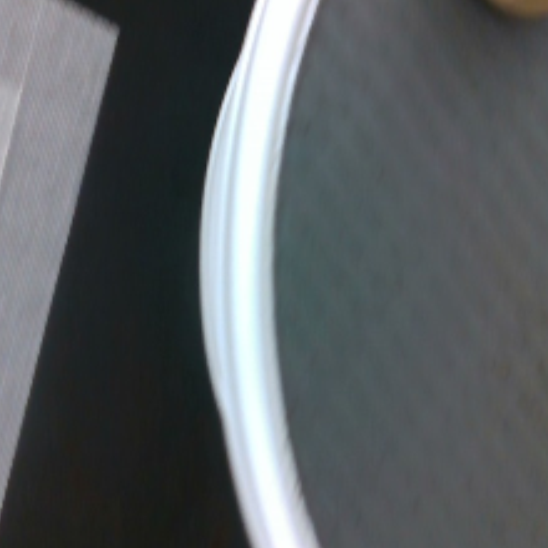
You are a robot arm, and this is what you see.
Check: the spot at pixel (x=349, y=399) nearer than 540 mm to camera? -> yep
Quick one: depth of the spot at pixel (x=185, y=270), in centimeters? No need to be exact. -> Maybe 38 cm.
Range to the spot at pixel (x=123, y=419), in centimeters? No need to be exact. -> It's about 37 cm away.
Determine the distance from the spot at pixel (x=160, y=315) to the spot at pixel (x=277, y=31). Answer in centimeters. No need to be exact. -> Around 20 cm, point to point.
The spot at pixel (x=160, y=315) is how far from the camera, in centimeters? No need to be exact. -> About 37 cm from the camera.
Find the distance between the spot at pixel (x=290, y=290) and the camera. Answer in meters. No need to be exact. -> Depth: 0.21 m.
